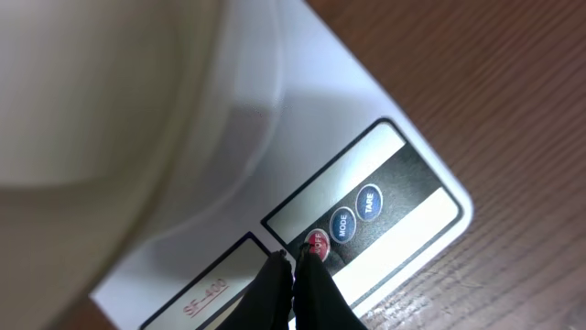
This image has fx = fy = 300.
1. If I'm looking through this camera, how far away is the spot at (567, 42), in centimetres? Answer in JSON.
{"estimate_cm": 14}
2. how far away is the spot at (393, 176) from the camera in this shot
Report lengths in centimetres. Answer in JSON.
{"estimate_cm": 12}
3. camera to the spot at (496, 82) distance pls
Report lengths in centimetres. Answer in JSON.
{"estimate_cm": 14}
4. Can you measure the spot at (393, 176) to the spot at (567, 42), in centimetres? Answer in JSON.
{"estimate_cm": 11}
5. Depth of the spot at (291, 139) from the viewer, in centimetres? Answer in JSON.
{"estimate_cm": 12}
